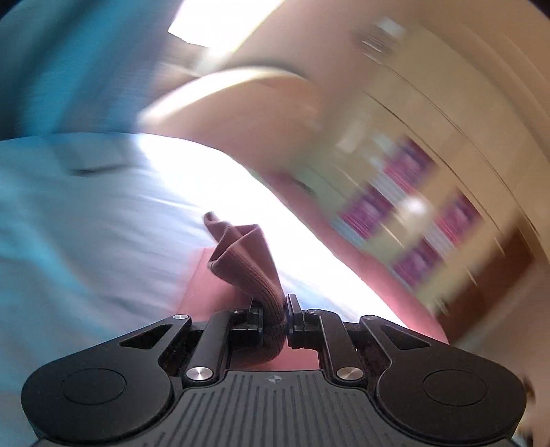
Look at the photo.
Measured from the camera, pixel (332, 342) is 7.6 cm away.
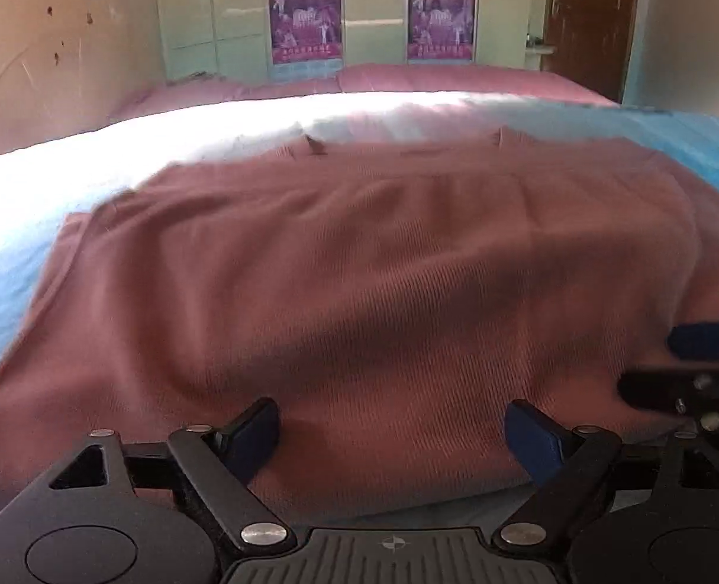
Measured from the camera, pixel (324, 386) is 15.0 cm away.
